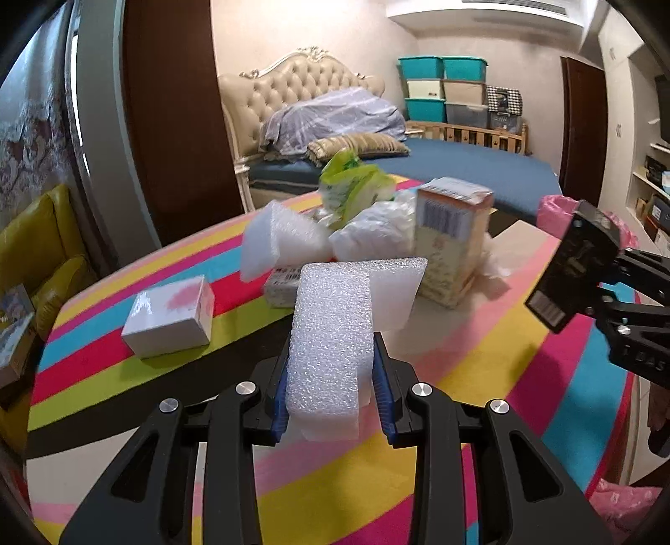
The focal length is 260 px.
1. Please work out how wide the bubble wrap block seen at x=280, y=237 is.
A. 1 inch B. 3 inches
B
2. How distant is the white box seen at x=171, y=317 from the pink bag seen at x=552, y=208?
A. 46 inches B. 32 inches C. 22 inches D. 15 inches
C
3. Farther one, the white box seen at x=171, y=317 or the pink bag seen at x=552, y=208?
A. the white box B. the pink bag
B
